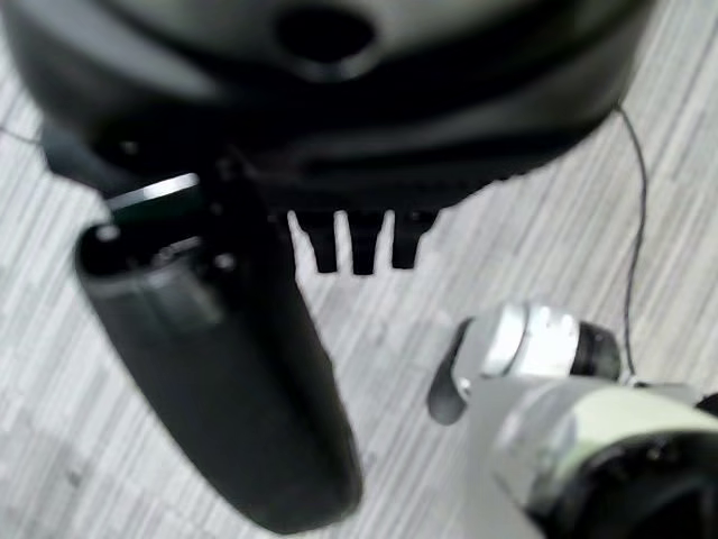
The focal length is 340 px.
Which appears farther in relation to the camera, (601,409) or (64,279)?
(64,279)

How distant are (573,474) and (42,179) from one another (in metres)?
1.076

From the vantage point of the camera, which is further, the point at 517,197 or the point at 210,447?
the point at 517,197

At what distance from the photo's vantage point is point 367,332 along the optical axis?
25.26 inches

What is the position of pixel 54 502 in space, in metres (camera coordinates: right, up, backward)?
(-0.666, -0.486, -0.728)

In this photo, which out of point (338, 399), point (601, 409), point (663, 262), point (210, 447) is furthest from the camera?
point (663, 262)

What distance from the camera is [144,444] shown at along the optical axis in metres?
0.692

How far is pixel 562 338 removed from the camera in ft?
0.889

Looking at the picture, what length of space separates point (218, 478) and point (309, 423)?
2.7 cm

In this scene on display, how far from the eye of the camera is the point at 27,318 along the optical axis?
2.477ft

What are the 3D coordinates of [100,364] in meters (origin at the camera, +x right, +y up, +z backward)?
(-0.545, -0.177, -0.716)

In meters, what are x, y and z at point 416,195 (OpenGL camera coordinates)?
(0.014, 0.020, -0.079)

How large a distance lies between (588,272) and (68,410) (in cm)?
107.4

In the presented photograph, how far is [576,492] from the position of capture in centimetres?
13.9

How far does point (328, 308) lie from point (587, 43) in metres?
0.617

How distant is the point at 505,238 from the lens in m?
0.602

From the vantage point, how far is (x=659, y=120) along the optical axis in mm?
569

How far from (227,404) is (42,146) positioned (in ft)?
0.201

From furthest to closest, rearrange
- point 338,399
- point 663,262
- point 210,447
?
point 663,262, point 338,399, point 210,447

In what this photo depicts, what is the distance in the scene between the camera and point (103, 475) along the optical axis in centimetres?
70.6

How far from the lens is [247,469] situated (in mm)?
89

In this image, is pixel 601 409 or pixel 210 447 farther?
pixel 601 409

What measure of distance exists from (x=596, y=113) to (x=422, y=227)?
0.186 feet
